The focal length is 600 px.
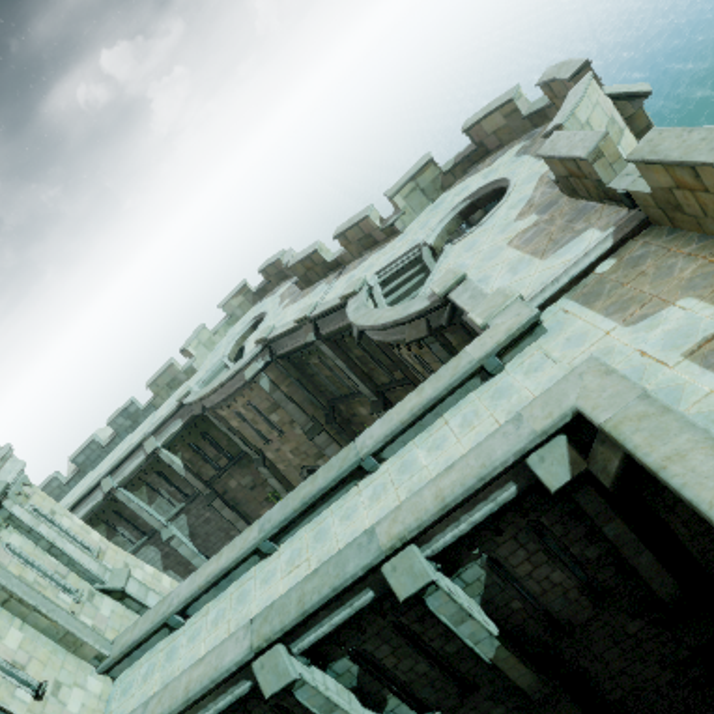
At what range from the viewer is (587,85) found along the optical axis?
17.1 metres

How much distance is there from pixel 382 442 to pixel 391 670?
15.2 ft

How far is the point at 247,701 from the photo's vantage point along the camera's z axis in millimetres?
11517

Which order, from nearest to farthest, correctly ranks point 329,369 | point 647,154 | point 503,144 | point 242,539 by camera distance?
point 647,154 < point 242,539 < point 503,144 < point 329,369

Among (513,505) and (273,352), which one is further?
(273,352)

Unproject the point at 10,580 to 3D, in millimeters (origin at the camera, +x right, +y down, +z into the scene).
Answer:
(-8596, 5552, 13487)

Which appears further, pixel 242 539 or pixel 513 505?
pixel 242 539

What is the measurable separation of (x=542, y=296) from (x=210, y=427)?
22566mm

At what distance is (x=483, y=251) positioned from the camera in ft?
58.1

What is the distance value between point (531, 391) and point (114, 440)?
2989 cm

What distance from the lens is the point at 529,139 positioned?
2222cm

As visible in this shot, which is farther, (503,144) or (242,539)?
(503,144)

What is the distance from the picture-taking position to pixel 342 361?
2589 cm

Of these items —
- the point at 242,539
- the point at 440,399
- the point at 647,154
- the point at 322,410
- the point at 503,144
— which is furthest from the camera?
the point at 322,410

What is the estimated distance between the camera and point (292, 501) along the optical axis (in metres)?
13.8

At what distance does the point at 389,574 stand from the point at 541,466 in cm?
313

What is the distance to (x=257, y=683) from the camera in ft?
36.3

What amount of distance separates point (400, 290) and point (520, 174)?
17.5 ft

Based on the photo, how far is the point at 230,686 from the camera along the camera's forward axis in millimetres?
11044

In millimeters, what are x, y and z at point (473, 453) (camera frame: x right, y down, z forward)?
(1958, 1711, 10616)

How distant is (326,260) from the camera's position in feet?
91.4

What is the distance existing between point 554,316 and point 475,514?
5026 millimetres

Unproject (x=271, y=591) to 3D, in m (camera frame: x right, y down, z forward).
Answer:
(-1.90, 5.19, 12.68)
